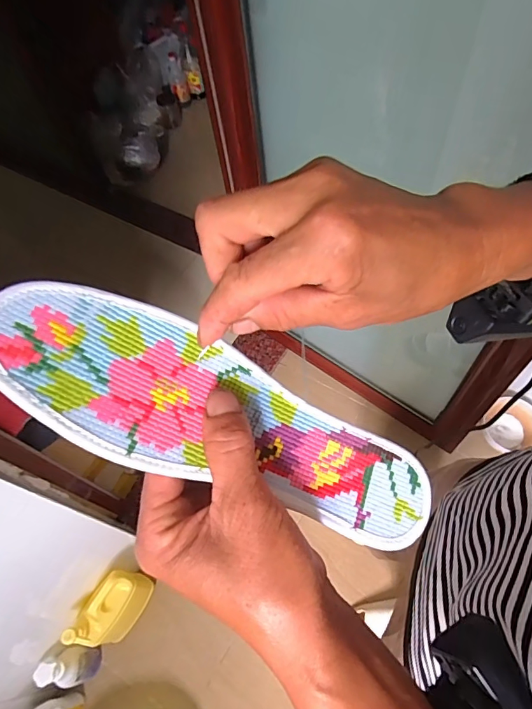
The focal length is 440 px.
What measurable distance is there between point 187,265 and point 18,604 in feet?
3.945

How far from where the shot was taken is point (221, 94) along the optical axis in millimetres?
829

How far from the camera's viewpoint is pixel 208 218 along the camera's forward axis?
188 mm

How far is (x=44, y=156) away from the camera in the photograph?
2.101 metres

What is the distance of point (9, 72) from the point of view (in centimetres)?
184.5

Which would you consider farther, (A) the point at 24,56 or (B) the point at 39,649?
(A) the point at 24,56

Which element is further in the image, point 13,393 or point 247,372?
point 247,372

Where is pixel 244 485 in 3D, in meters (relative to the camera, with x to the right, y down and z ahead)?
(-0.009, 0.056, 0.188)

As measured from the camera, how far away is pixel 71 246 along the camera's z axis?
195.2cm

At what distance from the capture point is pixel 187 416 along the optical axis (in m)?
0.212

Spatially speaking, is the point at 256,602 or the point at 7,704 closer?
the point at 256,602

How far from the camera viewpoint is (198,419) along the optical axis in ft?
0.700

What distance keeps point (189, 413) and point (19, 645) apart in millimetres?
997

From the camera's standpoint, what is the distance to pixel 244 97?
811mm

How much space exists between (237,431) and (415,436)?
46.99 inches

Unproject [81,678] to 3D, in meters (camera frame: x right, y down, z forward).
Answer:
(-0.398, 0.704, 0.978)

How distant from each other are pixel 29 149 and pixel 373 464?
7.678 feet

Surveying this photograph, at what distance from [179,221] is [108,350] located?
1975 millimetres

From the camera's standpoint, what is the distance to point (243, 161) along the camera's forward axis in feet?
3.093

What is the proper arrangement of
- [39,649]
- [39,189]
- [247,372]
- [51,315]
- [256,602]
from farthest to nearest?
[39,189], [39,649], [247,372], [51,315], [256,602]

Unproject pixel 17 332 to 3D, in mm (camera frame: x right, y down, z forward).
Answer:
(-100, -8, 191)

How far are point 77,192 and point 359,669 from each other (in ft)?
7.852

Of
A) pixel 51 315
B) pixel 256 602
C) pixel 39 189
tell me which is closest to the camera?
pixel 256 602
